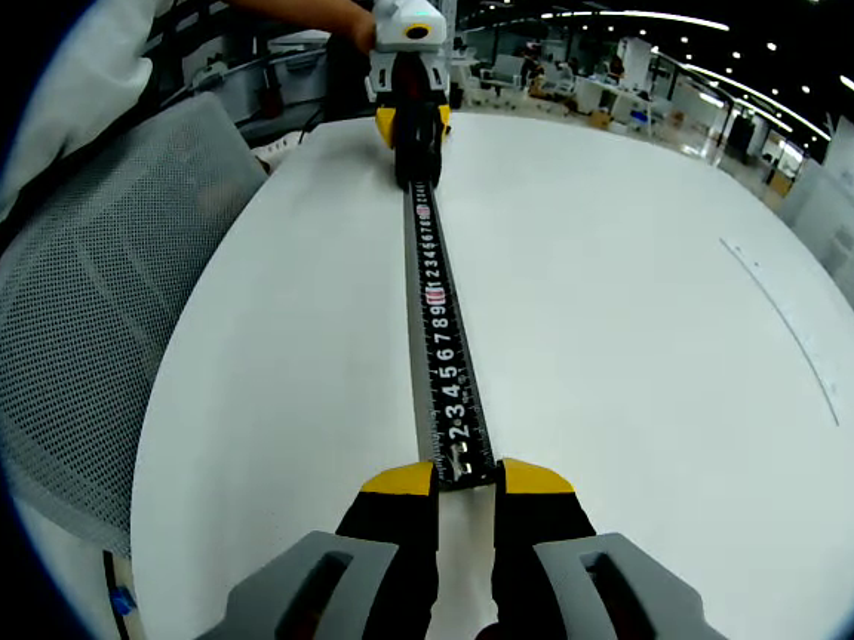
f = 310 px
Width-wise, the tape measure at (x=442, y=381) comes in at 3 cm.
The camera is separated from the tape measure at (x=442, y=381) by 15 cm.
